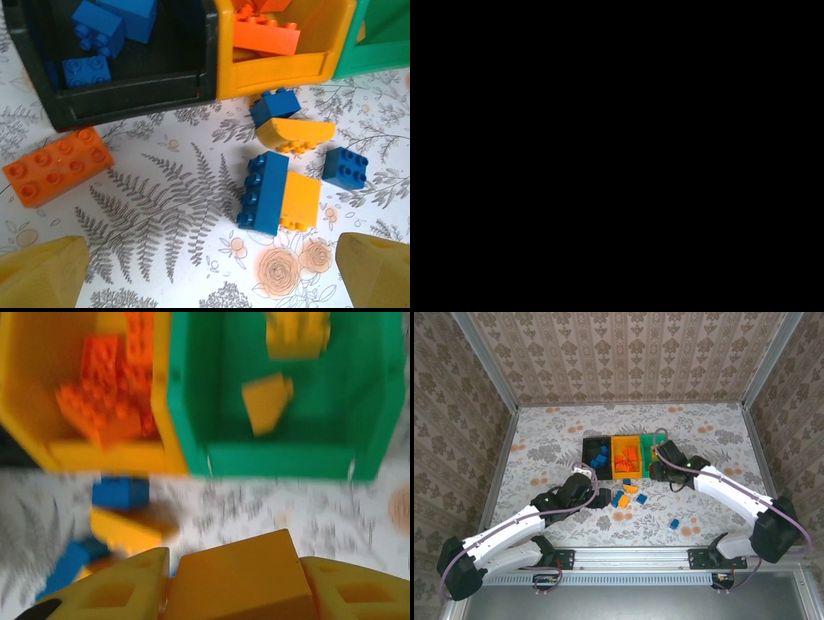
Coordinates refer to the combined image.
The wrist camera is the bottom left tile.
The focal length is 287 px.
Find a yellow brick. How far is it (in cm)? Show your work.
Position in the image: (241, 587)
Opposite edges: (172, 580), (306, 580)
Span in the image = 306 − 172 = 134 px
Real span ≈ 3.3 cm
Depth = focal length × real span ÷ span in the image = 287 × 3.3 ÷ 134 = 7.1 cm
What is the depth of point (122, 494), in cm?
21.1
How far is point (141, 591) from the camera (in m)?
0.067
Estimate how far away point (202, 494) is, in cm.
23.1
